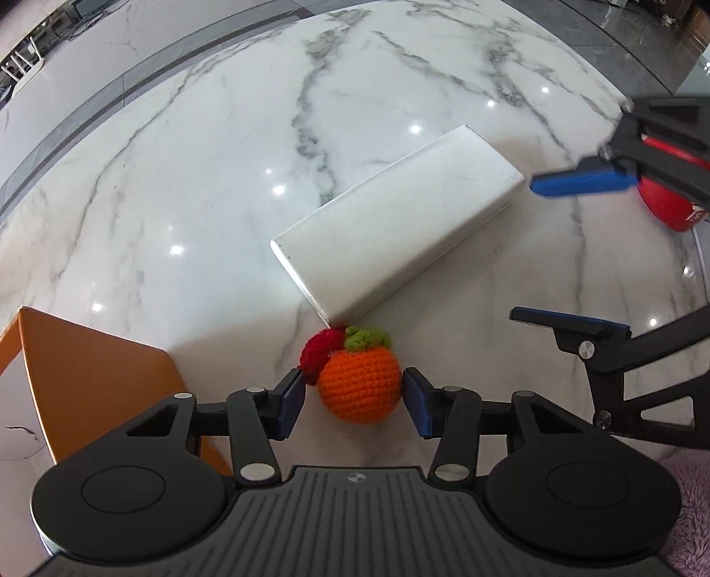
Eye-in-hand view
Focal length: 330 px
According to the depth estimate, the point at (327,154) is 22.7cm from the camera.
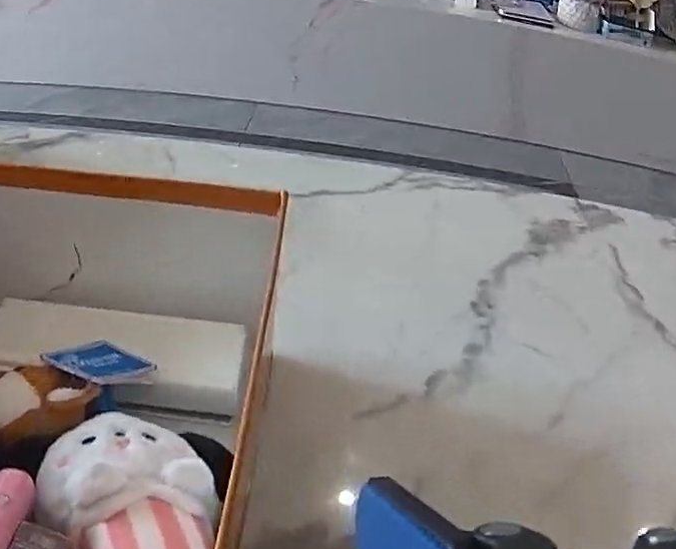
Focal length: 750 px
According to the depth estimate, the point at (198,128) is 173.2cm from the camera.
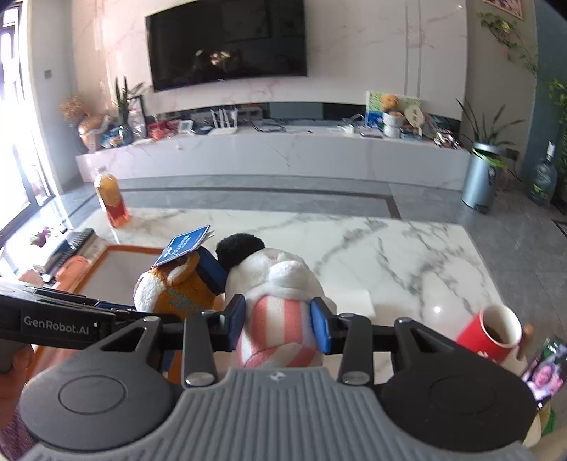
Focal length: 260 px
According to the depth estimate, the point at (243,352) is 11.7cm from the camera.
